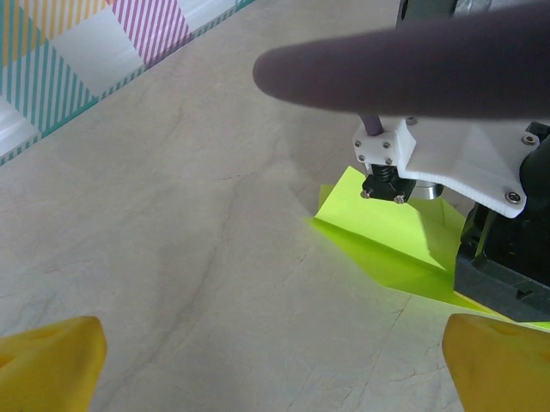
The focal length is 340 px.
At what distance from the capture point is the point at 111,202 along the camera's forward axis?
35.1 centimetres

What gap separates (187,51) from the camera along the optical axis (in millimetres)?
479

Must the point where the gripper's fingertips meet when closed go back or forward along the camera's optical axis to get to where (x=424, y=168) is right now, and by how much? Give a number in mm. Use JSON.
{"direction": "forward", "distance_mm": 61}

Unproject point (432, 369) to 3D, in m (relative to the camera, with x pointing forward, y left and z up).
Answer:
(0.209, -0.102, -0.101)

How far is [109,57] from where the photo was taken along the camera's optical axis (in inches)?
18.31

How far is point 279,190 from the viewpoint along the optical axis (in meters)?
0.310

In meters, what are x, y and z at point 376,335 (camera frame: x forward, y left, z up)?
(0.226, -0.072, -0.086)

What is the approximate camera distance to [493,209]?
142 millimetres

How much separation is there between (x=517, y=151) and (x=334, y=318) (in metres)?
0.152

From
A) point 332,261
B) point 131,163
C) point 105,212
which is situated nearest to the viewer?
point 332,261

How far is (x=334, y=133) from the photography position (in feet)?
1.090

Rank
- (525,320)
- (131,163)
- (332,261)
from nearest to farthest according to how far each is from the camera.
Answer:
(525,320), (332,261), (131,163)

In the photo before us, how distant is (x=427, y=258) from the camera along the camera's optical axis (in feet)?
0.802

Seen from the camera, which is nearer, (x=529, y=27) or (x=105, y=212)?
(x=529, y=27)

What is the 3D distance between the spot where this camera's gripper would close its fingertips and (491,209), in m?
0.116

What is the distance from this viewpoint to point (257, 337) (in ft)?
0.798

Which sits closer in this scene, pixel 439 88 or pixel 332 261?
pixel 439 88

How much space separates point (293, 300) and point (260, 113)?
21.2 centimetres

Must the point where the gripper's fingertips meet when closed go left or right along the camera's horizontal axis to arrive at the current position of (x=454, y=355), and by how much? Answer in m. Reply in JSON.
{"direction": "right", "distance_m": 0.049}

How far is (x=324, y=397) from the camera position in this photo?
0.213m

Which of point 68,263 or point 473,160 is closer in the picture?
point 473,160

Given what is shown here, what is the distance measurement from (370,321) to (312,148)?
168 millimetres

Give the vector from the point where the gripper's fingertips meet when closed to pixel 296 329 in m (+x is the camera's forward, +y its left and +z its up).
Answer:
(0.147, -0.018, -0.052)

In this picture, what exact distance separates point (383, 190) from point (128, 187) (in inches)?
10.92

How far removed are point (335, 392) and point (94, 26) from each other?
19.59 inches

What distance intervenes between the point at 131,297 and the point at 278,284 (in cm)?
12.7

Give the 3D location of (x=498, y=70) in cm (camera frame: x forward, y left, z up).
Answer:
(7.3, -5.0, 3.0)
